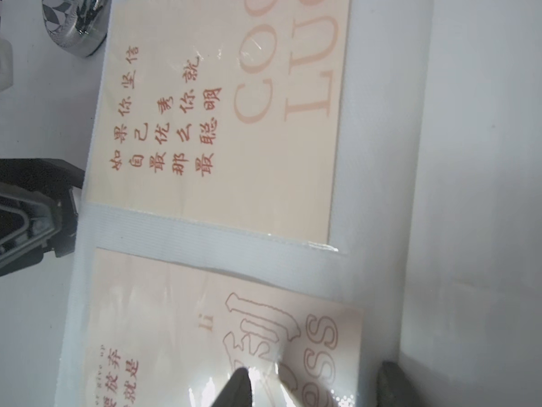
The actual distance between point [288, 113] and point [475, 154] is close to 0.062 m.
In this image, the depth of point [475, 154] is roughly 0.082 m.
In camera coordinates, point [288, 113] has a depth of 0.113 m.
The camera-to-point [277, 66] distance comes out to 0.118 m.
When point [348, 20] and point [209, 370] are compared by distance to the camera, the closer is point [348, 20].
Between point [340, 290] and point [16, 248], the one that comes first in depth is point [340, 290].
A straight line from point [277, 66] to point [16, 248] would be 0.154 m long.
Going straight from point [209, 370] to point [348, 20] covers 0.136 m.
